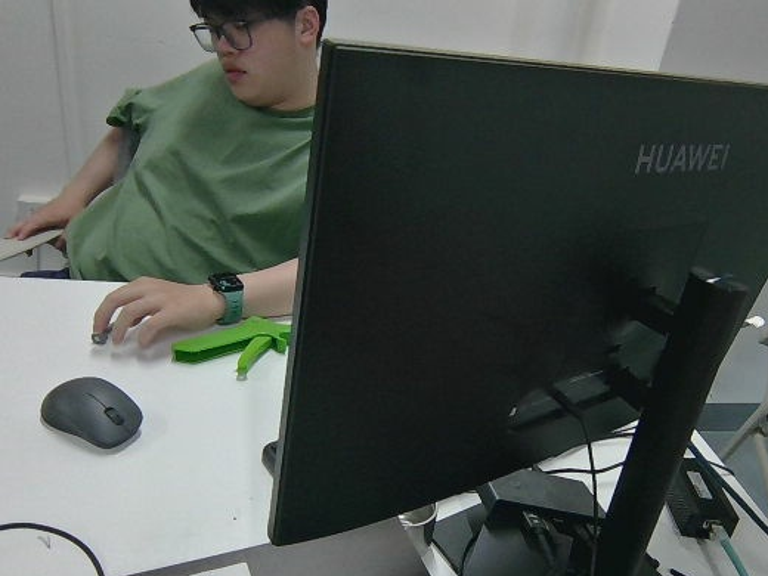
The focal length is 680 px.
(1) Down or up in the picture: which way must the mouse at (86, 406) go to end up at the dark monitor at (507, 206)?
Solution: up
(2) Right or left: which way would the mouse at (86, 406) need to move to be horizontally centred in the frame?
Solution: right
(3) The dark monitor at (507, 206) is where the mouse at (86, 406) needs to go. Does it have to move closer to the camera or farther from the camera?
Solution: closer
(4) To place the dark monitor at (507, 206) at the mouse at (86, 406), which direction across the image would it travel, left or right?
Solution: left
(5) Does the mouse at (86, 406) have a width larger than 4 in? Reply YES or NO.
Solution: NO
